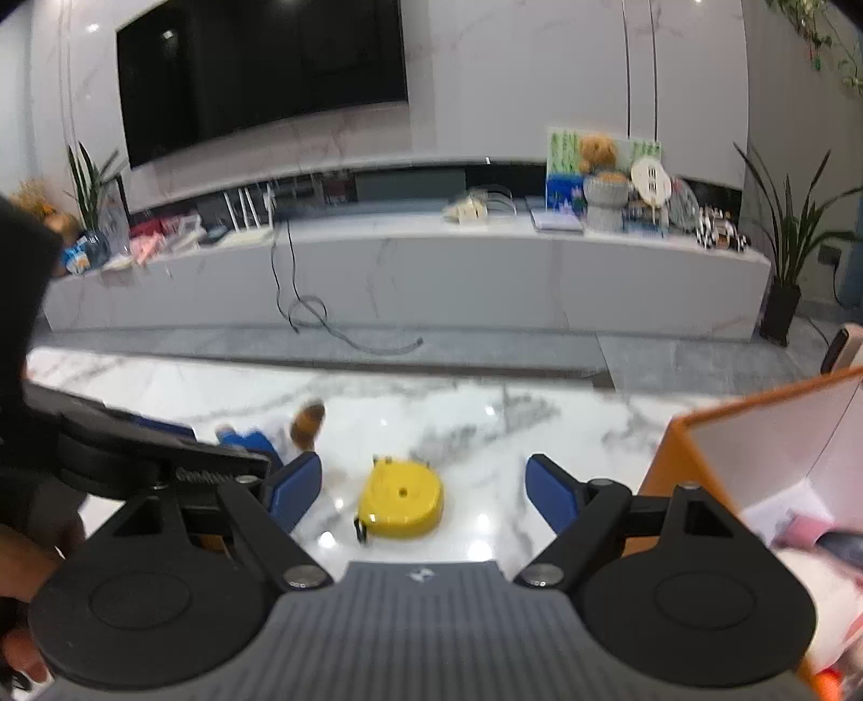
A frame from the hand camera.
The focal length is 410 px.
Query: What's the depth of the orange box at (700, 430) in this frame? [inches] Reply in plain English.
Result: In camera coordinates, the orange box at (700, 430) has a depth of 5.7 in.
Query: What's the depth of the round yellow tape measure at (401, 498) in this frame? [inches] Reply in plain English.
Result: In camera coordinates, the round yellow tape measure at (401, 498) has a depth of 9.5 in.
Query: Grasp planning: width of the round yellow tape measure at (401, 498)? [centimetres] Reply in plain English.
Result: A gripper closing on the round yellow tape measure at (401, 498) needs an opening of about 5.3 cm.
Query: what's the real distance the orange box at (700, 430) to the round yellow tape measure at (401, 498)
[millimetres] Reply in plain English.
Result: As the crow flies, the orange box at (700, 430) to the round yellow tape measure at (401, 498) is 174 mm.
